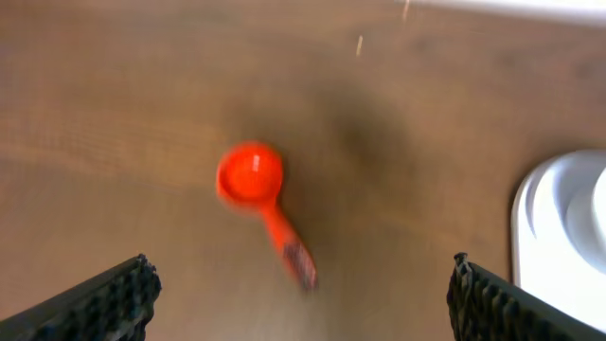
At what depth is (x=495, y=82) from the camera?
38.2 centimetres

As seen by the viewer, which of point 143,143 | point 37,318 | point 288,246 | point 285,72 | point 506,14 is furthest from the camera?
point 506,14

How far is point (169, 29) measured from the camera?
422 mm

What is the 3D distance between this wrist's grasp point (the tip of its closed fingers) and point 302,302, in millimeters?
212

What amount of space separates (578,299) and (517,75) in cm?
26.5

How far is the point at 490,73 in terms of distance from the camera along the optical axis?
388 mm

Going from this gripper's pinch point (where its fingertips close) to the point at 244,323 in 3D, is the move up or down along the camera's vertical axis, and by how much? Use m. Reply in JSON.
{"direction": "down", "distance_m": 0.107}

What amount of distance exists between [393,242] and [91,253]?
0.995 ft

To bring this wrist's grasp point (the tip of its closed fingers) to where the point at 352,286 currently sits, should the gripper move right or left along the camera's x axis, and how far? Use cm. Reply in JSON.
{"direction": "right", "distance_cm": 4.6}

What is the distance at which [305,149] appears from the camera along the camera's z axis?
0.35 m

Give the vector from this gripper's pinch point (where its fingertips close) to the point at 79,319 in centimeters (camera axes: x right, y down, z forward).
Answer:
(-4.9, -0.1, -2.8)

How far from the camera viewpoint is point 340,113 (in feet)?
1.20

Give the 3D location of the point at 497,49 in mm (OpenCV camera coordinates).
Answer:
(253, -160, 403)

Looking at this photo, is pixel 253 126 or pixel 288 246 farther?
pixel 253 126

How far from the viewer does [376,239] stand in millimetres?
309

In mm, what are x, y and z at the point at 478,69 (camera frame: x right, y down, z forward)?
(221, -129, 390)

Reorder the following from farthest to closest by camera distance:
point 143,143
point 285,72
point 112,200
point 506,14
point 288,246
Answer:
point 506,14 → point 285,72 → point 143,143 → point 112,200 → point 288,246

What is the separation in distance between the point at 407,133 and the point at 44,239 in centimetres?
40.5

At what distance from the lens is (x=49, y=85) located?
1.270 ft

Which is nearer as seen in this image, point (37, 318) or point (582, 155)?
point (37, 318)

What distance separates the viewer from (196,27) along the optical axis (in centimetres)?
42.3

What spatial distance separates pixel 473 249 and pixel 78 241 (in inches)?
15.75

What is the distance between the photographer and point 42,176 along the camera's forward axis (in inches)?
13.33

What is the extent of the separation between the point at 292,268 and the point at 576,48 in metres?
0.46

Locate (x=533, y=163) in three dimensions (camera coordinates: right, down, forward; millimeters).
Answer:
(254, -8, 339)

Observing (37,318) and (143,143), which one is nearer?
(37,318)

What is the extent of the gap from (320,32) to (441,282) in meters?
0.34
